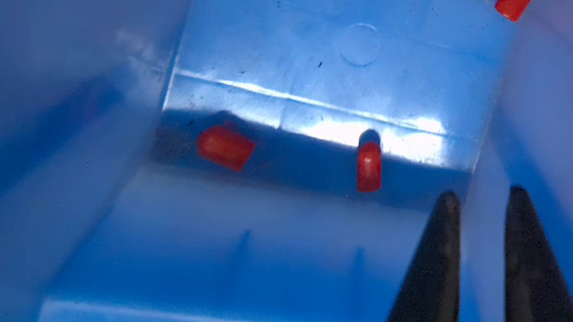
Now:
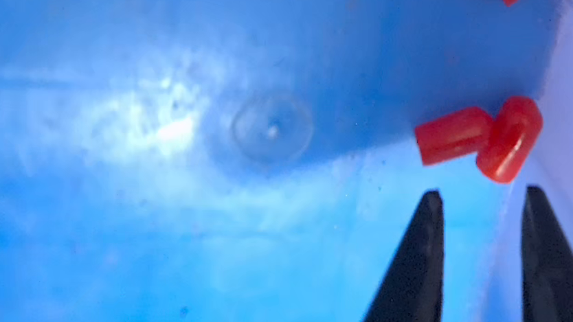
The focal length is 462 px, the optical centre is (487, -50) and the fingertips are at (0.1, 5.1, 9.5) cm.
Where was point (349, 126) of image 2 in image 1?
out of view
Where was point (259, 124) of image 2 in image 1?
out of view
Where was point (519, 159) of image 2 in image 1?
[522, 5]
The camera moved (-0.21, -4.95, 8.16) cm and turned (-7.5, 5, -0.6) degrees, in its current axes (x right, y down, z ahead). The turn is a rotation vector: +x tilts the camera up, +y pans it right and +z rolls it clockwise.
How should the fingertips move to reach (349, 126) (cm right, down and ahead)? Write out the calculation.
Same point in image 1: out of view, so can't triangulate
Estimated depth ≈ 10.7 cm
Right of the camera ≈ -3.2 cm
Down from the camera ≈ 3.8 cm
Offset = (right, down, depth) − fingertips = (-3.2, 3.8, 10.7) − (0.1, 5.1, 9.5) = (-3.3, -1.3, 1.2) cm
Is that point where the fingertips would close? no
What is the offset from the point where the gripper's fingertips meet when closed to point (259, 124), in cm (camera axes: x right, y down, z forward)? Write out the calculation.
Same point in image 1: out of view, so can't triangulate
Estimated depth ≈ 10.1 cm
Right of the camera ≈ -5.0 cm
Down from the camera ≈ 3.6 cm
Offset = (right, down, depth) − fingertips = (-5.0, 3.6, 10.1) − (0.1, 5.1, 9.5) = (-5.1, -1.5, 0.6) cm
Is that point where the fingertips would close? no
